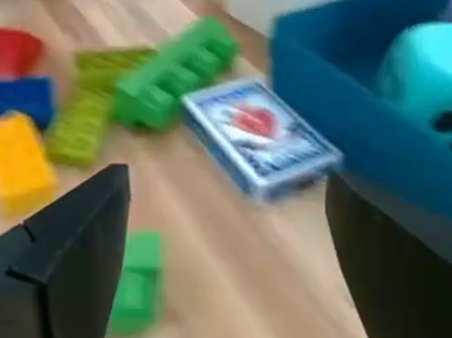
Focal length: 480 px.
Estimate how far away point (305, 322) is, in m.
0.235
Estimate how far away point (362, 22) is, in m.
0.407
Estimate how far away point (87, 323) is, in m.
0.077
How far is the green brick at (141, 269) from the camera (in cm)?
21.2
